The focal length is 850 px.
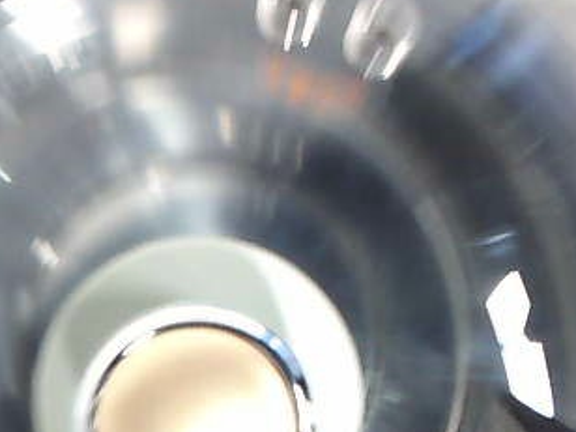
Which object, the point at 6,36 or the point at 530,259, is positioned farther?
the point at 530,259

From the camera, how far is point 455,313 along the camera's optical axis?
0.322 meters

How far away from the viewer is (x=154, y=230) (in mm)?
322

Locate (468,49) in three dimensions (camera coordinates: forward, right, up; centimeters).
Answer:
(22.5, 4.7, 4.3)

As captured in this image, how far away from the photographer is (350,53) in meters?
0.222

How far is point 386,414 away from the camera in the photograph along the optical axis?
0.329 m

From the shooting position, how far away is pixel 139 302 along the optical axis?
0.582 feet

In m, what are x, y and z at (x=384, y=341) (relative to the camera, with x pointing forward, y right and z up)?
(0.331, 0.037, -0.048)

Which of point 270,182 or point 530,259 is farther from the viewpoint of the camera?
point 270,182

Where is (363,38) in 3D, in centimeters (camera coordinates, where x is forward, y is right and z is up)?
(22.1, 1.9, 4.6)

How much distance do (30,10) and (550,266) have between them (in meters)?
0.160

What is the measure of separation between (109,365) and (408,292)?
183 mm

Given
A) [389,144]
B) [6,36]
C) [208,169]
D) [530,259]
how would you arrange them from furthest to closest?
[208,169] → [389,144] → [530,259] → [6,36]

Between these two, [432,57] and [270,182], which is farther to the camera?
[270,182]

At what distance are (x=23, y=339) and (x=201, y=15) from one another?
14.9 cm

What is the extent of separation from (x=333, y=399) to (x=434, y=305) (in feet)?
0.468

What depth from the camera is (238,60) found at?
25.5 centimetres

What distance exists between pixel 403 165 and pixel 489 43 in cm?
8.3

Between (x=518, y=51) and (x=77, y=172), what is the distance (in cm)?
15.5

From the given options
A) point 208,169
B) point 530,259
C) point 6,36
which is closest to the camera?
point 6,36

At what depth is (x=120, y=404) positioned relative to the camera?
162 mm

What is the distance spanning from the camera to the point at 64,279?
31.5cm

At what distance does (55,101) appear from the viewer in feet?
0.841
